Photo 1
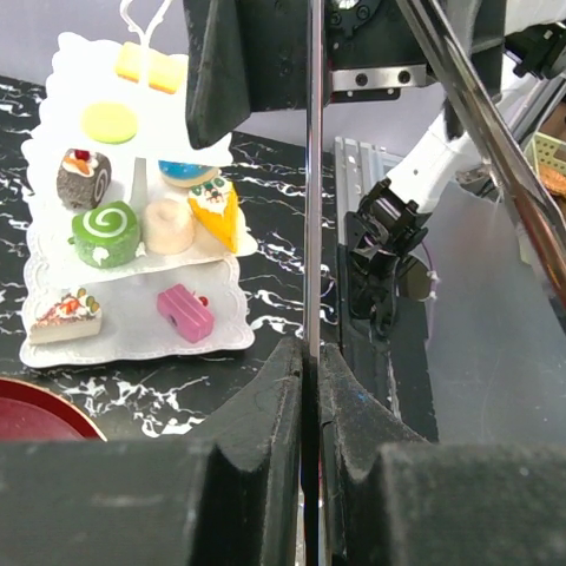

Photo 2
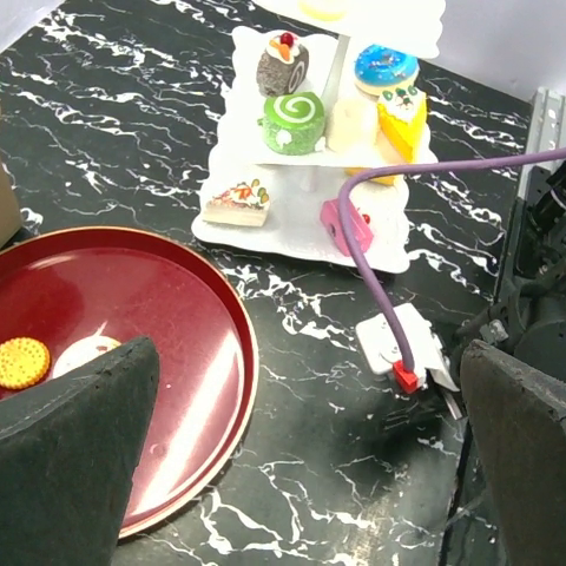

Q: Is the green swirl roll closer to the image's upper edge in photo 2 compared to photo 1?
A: Yes
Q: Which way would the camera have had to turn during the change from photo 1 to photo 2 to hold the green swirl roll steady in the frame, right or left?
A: Right
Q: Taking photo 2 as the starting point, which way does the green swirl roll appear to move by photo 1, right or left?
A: Left
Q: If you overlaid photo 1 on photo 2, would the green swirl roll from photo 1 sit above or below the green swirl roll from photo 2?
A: Below
